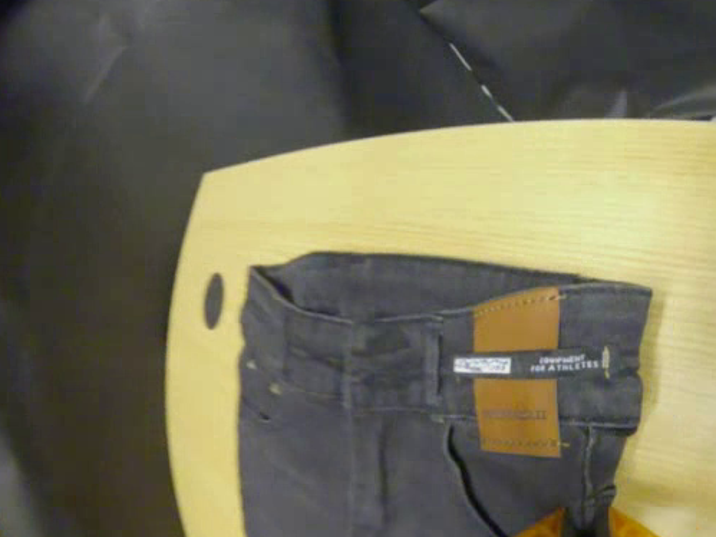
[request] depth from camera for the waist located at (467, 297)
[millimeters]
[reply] 204 mm.
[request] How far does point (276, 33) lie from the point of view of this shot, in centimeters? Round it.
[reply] 56 cm.
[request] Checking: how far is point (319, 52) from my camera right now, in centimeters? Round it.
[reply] 60 cm.
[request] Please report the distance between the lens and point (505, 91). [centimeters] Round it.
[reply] 79 cm.
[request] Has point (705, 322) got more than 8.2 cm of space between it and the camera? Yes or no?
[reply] Yes.
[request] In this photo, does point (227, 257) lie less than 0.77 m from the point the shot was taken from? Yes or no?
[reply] Yes.
